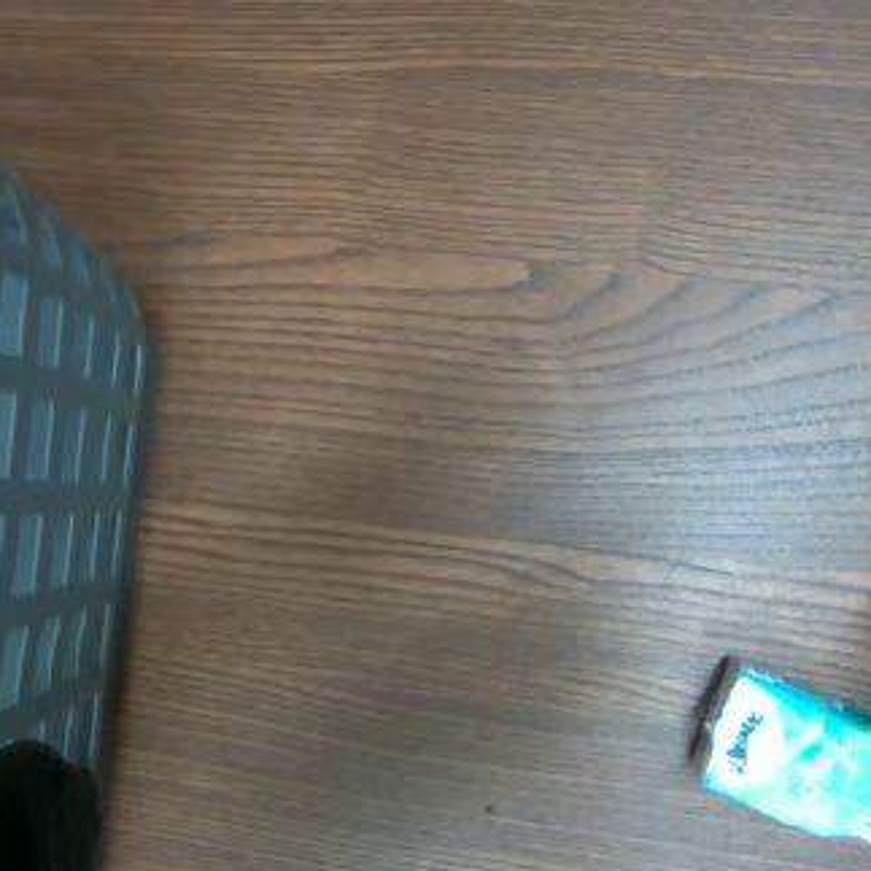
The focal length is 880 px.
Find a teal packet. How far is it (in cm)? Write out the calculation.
Position in the image: (799, 756)
Endpoints: (775, 819), (824, 702)
Size in the image = √((824 - 775)² + (819 - 702)²) = 127 px
Actual size ≈ 5.0 cm
Depth = focal length × actual size / size in the image = 880 × 5.0 / 127 = 34.6 cm
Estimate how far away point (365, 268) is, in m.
0.391
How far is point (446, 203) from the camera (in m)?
0.389
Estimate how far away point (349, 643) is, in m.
0.387
